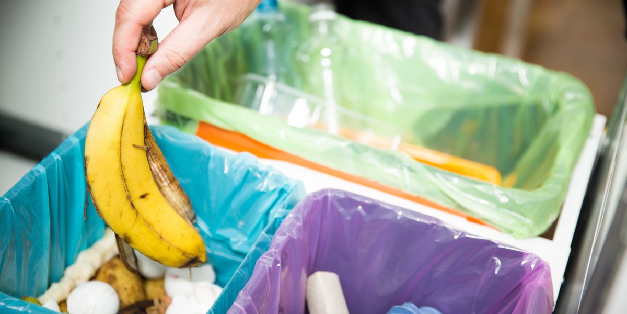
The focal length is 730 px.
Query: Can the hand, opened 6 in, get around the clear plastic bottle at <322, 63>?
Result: Yes.
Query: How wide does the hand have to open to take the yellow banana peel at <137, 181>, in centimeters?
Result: About 6.8 cm.
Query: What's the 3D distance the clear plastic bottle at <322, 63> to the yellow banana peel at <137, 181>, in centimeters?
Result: About 44.1 cm.
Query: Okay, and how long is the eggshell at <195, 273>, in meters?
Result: About 0.046 m.
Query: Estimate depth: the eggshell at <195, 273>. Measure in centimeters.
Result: About 67.1 cm.
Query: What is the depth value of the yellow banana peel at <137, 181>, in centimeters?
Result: About 59.7 cm.
